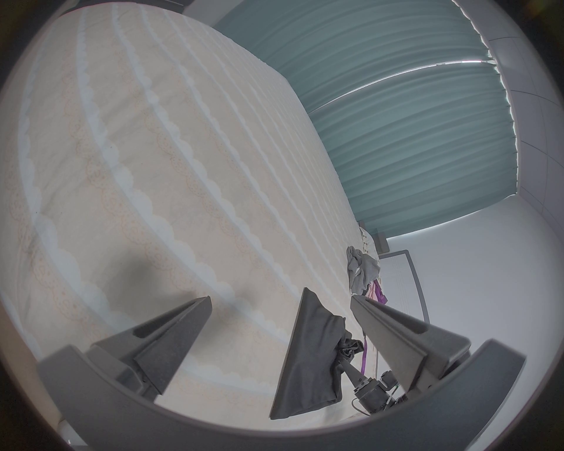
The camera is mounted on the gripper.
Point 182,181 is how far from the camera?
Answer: 5.4in
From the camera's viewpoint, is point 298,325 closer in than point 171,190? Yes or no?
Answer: no
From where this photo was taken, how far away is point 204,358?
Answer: 4.0in
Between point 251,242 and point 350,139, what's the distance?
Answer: 61.3in
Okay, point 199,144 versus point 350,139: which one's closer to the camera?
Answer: point 199,144
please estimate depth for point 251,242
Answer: 7.8in
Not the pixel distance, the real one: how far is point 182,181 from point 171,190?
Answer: 0.7in
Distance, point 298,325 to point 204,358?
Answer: 6.3in
